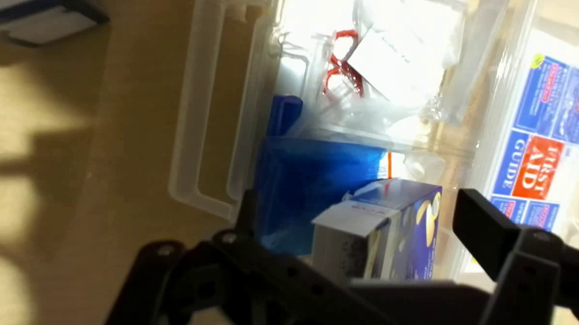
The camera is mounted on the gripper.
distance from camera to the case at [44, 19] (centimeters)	18
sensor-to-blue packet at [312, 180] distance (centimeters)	24
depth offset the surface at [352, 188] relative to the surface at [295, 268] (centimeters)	17
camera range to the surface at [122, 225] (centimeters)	27
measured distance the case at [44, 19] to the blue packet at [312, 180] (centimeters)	18
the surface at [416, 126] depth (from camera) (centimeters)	28
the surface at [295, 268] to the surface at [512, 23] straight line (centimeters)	27
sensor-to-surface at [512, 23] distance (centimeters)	27
